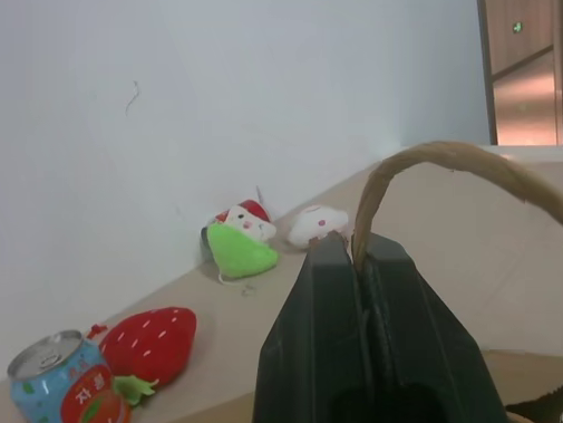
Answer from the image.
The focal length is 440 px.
<question>If I drew a straight line from the spot at [210, 313] to the can at pixel [69, 397], how long would it be in cm?</question>
<answer>19.6</answer>
<question>If I drew a straight line from the spot at [396, 296] to the spot at [399, 279], how long would it be in cm?</question>
<answer>0.4</answer>
<question>If I drew a straight line from the spot at [403, 276] to the spot at [253, 255], how long would it be in cm?</question>
<answer>48.5</answer>
<question>If I drew a straight line from the spot at [214, 346] to the spot at [242, 178], how long would it be in cm?</question>
<answer>30.3</answer>
